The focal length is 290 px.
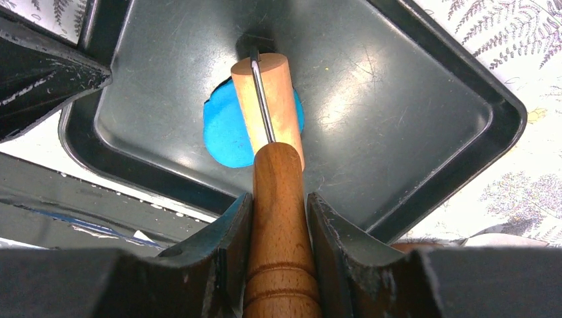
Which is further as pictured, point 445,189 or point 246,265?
point 445,189

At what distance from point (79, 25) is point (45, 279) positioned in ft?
0.74

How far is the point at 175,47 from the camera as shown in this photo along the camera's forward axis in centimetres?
21.2

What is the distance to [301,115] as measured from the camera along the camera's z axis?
245 mm

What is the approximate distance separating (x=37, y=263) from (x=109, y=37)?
0.21 metres

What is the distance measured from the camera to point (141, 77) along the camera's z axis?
0.22m

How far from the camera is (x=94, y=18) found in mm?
177

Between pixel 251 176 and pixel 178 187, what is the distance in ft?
0.23

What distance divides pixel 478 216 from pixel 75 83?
43.7cm

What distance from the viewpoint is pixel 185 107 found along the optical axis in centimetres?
24.1

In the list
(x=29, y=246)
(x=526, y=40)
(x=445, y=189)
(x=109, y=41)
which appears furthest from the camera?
(x=29, y=246)

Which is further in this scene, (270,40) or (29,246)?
(29,246)

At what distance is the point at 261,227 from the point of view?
0.12 m

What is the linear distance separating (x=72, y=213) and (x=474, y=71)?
39.9 cm

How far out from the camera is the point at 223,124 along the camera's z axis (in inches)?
9.68

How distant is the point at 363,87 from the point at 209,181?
171 millimetres

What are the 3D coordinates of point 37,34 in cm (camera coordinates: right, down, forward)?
(-13.1, -6.7, 15.6)

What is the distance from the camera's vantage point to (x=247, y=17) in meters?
0.20

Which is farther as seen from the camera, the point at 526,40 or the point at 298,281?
the point at 526,40

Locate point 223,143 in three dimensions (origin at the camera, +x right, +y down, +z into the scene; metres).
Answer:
(-0.051, -0.014, 0.258)

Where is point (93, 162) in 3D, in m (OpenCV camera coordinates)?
(-0.161, 0.003, 0.246)

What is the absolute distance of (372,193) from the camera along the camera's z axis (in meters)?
0.32

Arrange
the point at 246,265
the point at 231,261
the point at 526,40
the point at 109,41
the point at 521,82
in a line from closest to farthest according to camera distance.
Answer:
the point at 231,261 → the point at 246,265 → the point at 109,41 → the point at 526,40 → the point at 521,82
